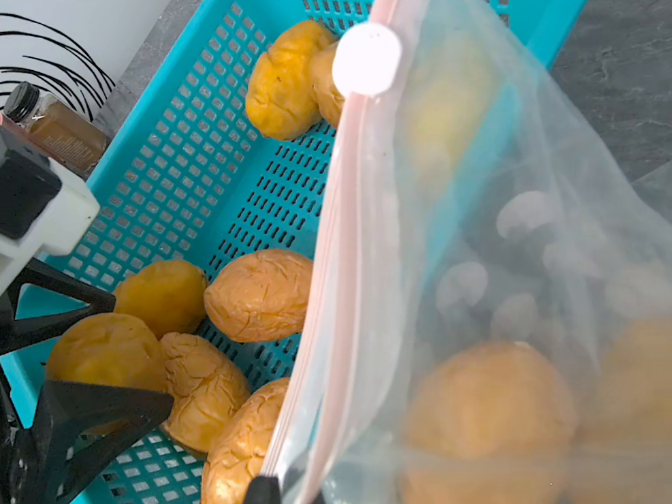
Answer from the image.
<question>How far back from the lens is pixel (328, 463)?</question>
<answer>The distance between the lens and pixel (328, 463) is 8.5cm.</answer>
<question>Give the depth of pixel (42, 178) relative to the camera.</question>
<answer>In this image, the depth of pixel (42, 178) is roughly 17.0cm.</answer>
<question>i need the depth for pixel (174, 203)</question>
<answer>The range from the camera to pixel (174, 203) is 36.9cm.</answer>
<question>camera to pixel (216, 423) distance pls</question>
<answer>Judging by eye, pixel (216, 423) is 26.6cm from the camera.</answer>
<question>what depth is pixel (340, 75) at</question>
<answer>Along the camera's viewing axis, pixel (340, 75) is 11.2cm out.</answer>
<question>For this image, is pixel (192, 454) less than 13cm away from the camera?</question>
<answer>no</answer>
